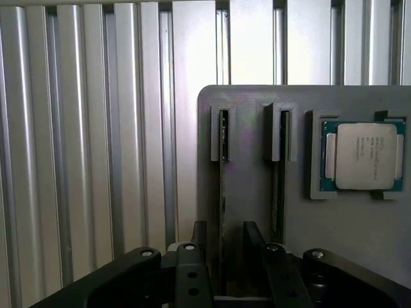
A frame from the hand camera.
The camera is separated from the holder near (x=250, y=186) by seventeen centimetres.
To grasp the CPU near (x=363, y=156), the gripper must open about five centimetres.
